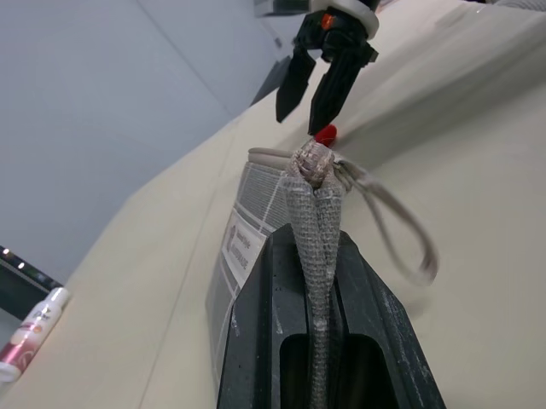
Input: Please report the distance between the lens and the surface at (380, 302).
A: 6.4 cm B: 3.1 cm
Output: A
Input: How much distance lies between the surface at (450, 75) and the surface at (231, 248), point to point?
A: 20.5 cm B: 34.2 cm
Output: A
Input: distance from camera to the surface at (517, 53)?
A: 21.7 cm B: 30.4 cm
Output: A
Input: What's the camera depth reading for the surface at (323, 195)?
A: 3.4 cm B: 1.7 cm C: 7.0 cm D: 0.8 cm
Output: C
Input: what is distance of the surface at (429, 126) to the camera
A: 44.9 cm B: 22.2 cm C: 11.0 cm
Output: B
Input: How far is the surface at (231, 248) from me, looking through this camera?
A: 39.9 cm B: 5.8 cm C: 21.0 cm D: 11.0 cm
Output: C
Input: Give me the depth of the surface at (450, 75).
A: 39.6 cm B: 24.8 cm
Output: B
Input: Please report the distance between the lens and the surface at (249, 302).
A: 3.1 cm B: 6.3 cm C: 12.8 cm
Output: B
